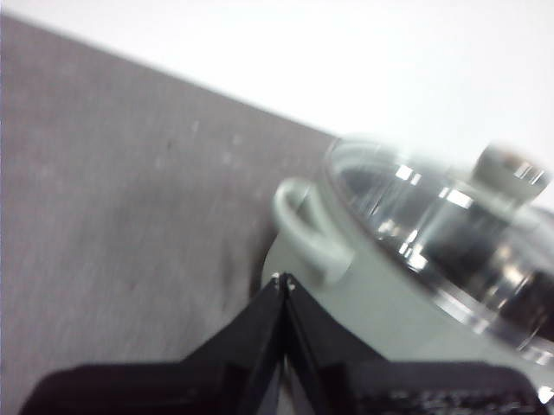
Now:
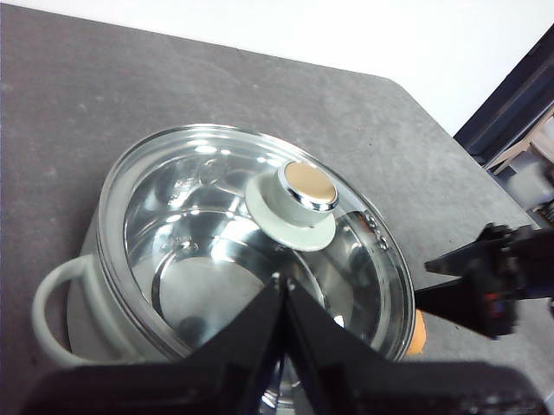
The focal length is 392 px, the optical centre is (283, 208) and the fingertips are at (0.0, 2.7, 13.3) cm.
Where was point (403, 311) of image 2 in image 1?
out of view
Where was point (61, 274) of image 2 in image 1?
[291, 191]
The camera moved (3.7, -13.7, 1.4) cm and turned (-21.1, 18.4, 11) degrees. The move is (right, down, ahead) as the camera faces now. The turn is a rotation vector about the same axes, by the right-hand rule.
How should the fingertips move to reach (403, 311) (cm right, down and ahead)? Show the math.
Match in image 1: out of view, so can't triangulate
Depth ≈ 30.0 cm
Right of the camera = (x - centre x) · depth / focal length = (403 - 283) · 30.0 / 392 = 9.2 cm
Down from the camera = (y - centre y) · depth / focal length = (311 - 208) · 30.0 / 392 = 7.9 cm
Offset = (right, down, depth) - fingertips = (9.2, 7.9, 30.0) - (0.0, 2.7, 13.3) = (9.2, 5.2, 16.7) cm
Would closing now pinch that exact spot? no
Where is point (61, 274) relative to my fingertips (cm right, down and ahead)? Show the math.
Match in image 1: (291, 191)
Lens distortion: small
Corrected for the turn = (291, 191) rotated by (21.1, -18.4, -11) degrees = (136, 43)
Shift in y = 43 - 274 = -231 px
Pixels from centre = 43 - 208 = -165 px
Depth = (focal length · move down - pixels from centre · move ahead) / shift = (392 · (-13.7) - (-165) · 1.4) / (-231) = (-5370.4 - (-231)) / (-231) = -5139.4 / (-231) = 22.2 cm
Right of the camera = (x - centre x) · depth / focal length = (61 - 283) · 22.2 / 392 = -12.6 cm
Down from the camera = (y - centre y) · depth / focal length = (274 - 208) · 22.2 / 392 = 3.7 cm
Offset = (right, down, depth) - fingertips = (-12.6, 3.7, 22.2) - (0.0, 2.7, 13.3) = (-12.6, 1.0, 8.9) cm
Would closing now pinch that exact spot? no
